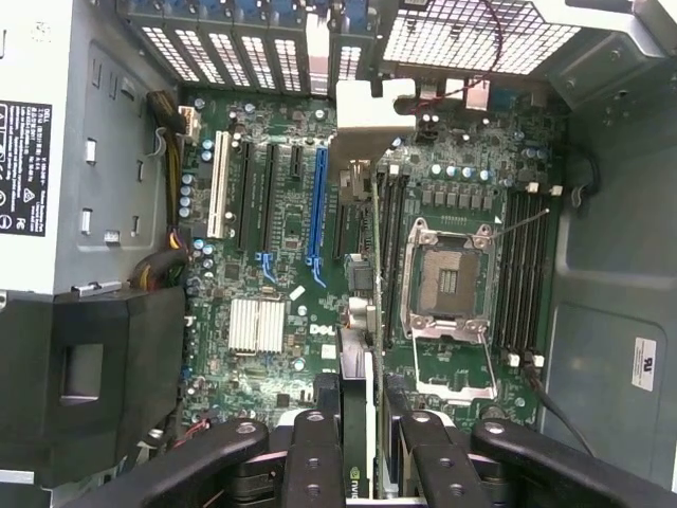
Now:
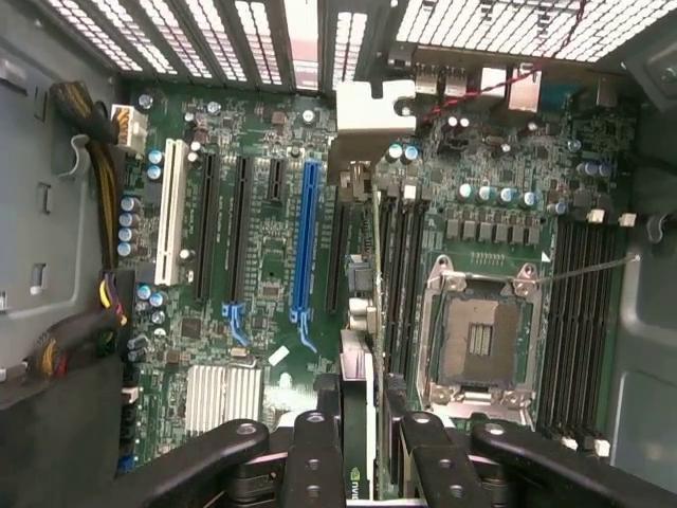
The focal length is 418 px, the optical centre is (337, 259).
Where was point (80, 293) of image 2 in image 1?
[155, 241]
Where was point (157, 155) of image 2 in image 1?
[208, 142]
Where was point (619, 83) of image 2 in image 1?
[547, 89]
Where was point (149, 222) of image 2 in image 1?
[201, 193]
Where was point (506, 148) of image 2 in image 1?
[466, 138]
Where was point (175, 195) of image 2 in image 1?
[222, 172]
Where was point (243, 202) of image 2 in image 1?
[272, 178]
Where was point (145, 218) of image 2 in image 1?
[198, 190]
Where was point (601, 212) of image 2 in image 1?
[536, 184]
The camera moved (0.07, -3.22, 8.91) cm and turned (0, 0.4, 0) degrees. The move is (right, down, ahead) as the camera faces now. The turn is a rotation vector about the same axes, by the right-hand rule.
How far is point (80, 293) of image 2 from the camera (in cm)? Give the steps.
Match in image 1: (155, 241)
Lens distortion: small
Corrected for the turn = (155, 241) rotated by (0, -0.4, 0) degrees = (152, 241)
Disparity in x = 152 - 80 = 72 px
Pixels from centre = 152 - 337 = -185 px
Depth = (focal length · move right - pixels from centre · move ahead) / disparity = (418 · 0.07 - (-185) · 8.91) / 72 = (29.26 - (-1648.35)) / 72 = 1677.61 / 72 = 23.3 cm
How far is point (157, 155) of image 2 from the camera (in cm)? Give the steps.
Match in image 1: (208, 142)
Lens distortion: small
Corrected for the turn = (208, 142) rotated by (0, -0.4, 0) degrees = (205, 142)
Disparity in x = 205 - 157 = 48 px
Pixels from centre = 205 - 337 = -132 px
Depth = (focal length · move right - pixels from centre · move ahead) / disparity = (418 · 0.07 - (-132) · 8.91) / 48 = (29.26 - (-1176.12)) / 48 = 1205.38 / 48 = 25.1 cm
